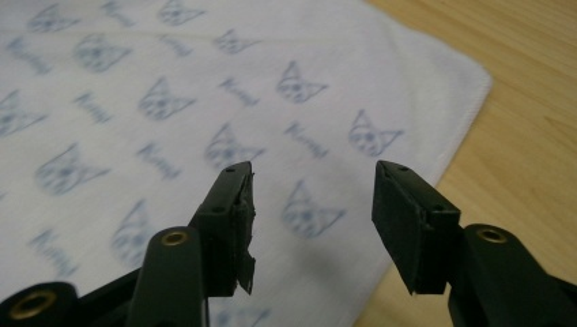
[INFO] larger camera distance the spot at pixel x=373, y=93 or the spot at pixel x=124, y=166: the spot at pixel x=373, y=93
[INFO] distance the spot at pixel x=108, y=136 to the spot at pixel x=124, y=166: 22 millimeters
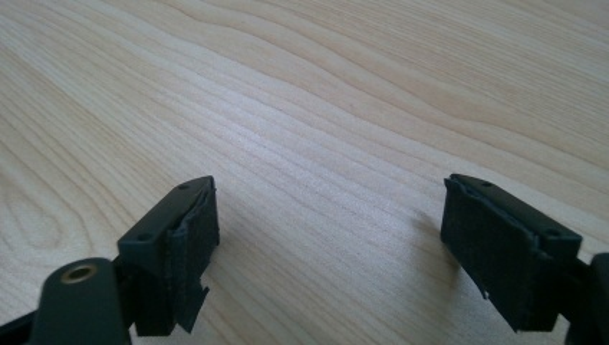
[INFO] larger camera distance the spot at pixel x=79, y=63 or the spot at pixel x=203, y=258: the spot at pixel x=79, y=63
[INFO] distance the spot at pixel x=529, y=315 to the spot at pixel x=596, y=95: 128 millimeters
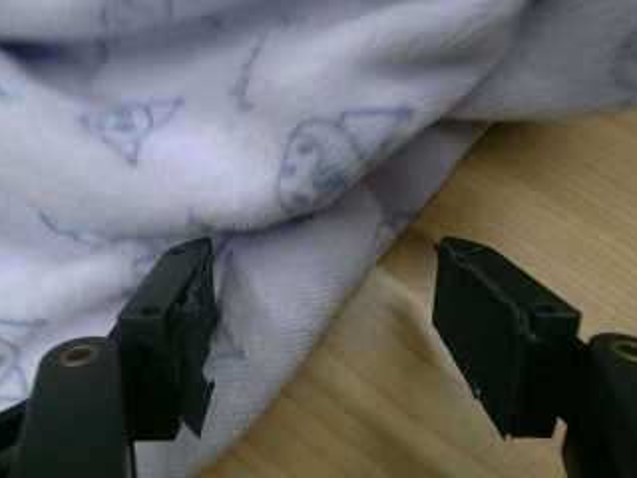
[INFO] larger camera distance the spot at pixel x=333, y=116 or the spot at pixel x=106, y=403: the spot at pixel x=333, y=116
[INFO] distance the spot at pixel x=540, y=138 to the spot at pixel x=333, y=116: 89 millimeters
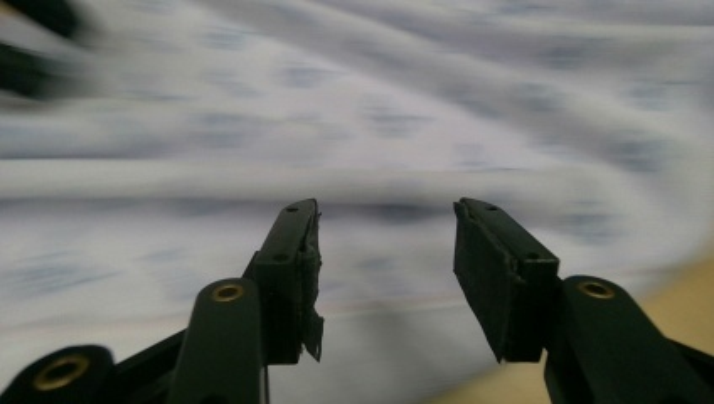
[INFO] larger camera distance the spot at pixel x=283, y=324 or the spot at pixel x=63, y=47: the spot at pixel x=63, y=47
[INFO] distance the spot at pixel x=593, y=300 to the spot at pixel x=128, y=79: 217 millimeters
